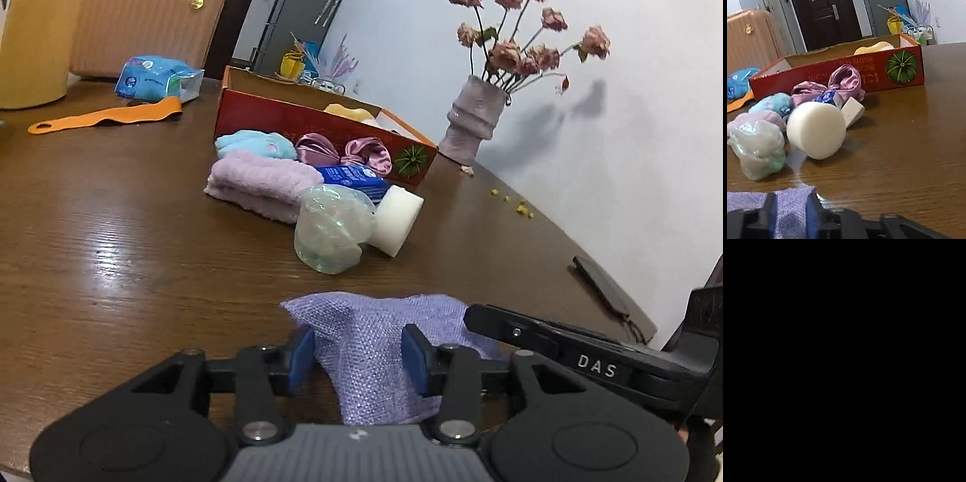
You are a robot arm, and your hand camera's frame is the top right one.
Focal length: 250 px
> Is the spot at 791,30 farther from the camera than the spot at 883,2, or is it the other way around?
the spot at 791,30
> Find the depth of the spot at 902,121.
around 31.2cm
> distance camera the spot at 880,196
around 19.6cm
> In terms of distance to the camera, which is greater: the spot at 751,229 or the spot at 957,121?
the spot at 957,121
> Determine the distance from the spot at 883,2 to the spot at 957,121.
around 300.8cm
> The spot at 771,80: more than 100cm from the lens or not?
no
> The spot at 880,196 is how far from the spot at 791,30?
around 454.2cm
